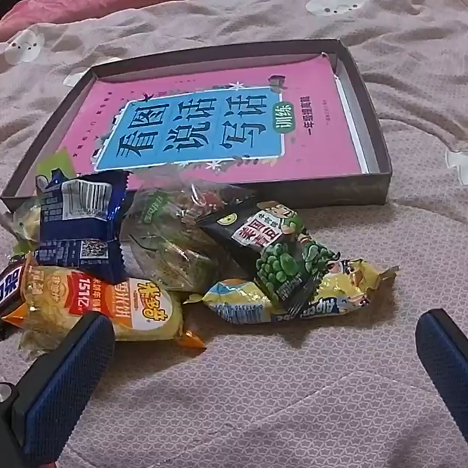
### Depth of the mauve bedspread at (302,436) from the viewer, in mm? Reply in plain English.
The mauve bedspread at (302,436) is at a depth of 150 mm.

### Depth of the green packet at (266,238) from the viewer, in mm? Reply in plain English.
The green packet at (266,238) is at a depth of 190 mm.

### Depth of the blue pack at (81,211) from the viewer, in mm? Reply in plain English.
The blue pack at (81,211) is at a depth of 182 mm.

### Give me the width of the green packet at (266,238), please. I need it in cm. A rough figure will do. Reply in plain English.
The real-world width of the green packet at (266,238) is close to 4 cm.

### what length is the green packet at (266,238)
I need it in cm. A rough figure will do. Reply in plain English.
The span of the green packet at (266,238) along its longest direction is 7 cm.

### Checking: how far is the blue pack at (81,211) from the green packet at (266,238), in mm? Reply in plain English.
The green packet at (266,238) lies at a distance from the blue pack at (81,211) of about 103 mm.

